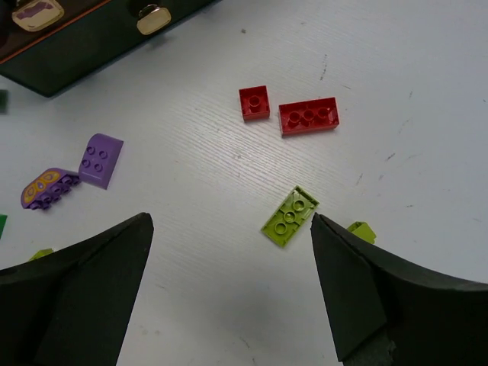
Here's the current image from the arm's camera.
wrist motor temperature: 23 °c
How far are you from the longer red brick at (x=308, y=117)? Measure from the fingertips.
231 millimeters.
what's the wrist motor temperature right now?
23 °c
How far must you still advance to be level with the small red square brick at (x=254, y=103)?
211 millimeters.
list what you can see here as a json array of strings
["red toy bricks", "green toy bricks", "purple toy bricks", "dark green box with metal latches", "black gripper fingers", "pale tabletop"]
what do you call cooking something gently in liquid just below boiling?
simmering
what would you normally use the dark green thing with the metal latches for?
it's normally used for storing or carrying things.
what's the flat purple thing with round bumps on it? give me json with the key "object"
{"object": "toy building brick"}
